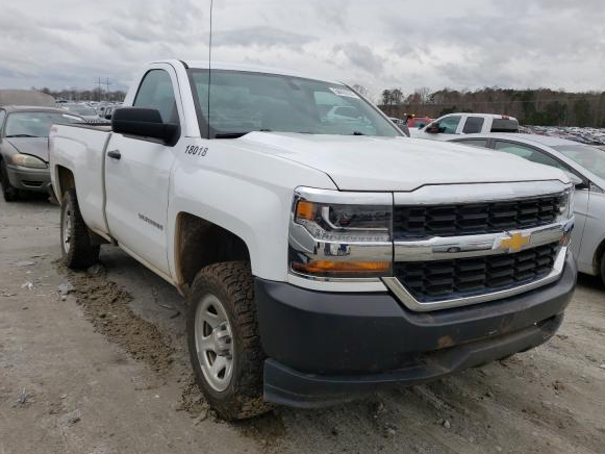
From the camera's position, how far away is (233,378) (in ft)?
8.88

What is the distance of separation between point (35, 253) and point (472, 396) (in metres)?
5.10

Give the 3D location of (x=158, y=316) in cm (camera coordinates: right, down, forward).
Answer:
(-118, 73, 450)

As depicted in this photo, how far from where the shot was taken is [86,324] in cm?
429

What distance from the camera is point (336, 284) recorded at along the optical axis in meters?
2.24

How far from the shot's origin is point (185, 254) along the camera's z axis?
10.8 ft

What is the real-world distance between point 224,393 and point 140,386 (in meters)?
0.79

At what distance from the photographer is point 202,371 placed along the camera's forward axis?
3.06m

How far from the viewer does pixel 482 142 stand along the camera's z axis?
23.1ft

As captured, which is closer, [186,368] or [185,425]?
[185,425]

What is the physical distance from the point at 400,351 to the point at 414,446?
2.79 feet

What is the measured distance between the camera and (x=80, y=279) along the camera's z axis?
17.5 feet

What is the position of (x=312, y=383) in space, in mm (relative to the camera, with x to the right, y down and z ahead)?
(45, 668, 2323)

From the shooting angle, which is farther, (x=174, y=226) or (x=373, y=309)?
(x=174, y=226)

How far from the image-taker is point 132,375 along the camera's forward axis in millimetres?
3486

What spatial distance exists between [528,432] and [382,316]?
145cm

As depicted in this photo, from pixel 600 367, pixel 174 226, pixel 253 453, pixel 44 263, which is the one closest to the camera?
pixel 253 453

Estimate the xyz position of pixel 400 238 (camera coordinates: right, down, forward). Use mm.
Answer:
(410, 50, 2268)

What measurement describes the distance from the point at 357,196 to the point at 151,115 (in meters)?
1.64

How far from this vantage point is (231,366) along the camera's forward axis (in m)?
2.80

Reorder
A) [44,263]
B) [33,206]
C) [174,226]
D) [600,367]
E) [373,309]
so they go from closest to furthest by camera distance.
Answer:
[373,309], [174,226], [600,367], [44,263], [33,206]

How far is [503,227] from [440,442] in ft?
3.95

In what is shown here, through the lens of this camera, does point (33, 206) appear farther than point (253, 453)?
Yes
